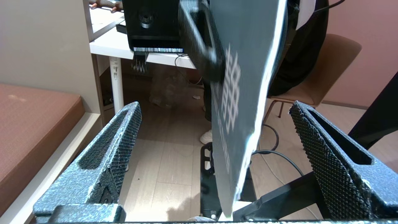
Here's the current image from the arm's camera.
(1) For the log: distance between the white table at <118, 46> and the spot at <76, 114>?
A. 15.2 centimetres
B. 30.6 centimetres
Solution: B
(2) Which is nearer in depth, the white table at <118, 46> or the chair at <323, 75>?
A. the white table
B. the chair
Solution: A
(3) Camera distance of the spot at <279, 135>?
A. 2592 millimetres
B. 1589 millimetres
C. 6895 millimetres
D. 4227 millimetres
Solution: B
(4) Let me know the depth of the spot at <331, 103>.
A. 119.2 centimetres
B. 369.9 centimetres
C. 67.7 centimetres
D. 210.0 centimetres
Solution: D
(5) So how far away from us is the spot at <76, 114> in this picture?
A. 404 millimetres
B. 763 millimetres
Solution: B
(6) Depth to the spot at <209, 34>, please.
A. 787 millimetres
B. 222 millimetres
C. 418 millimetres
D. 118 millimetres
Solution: D
